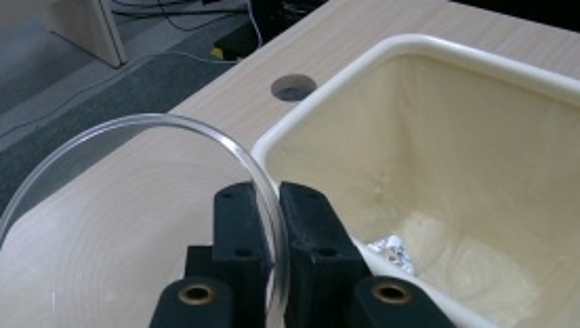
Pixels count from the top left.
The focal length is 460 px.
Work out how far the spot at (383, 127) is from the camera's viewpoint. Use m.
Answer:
Around 0.323 m
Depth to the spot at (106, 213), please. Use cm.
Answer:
Around 15.3 cm
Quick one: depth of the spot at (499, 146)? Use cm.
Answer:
Around 29.8 cm
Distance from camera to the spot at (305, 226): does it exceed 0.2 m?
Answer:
No
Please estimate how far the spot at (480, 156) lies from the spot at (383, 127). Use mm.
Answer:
Around 63 mm
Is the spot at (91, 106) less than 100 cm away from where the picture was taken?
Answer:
No
